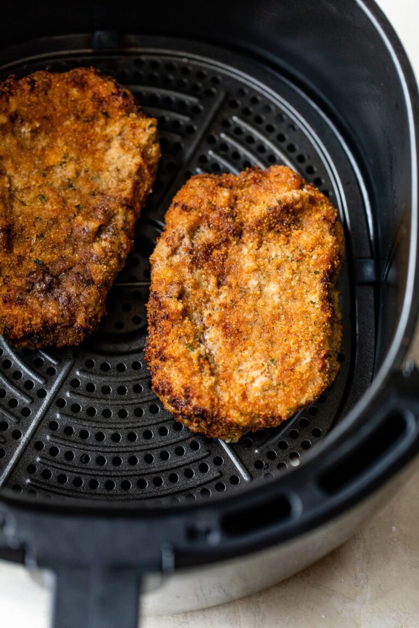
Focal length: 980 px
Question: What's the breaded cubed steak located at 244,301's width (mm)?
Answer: ~81 millimetres

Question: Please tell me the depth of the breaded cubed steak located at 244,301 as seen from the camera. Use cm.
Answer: ~41.7 centimetres

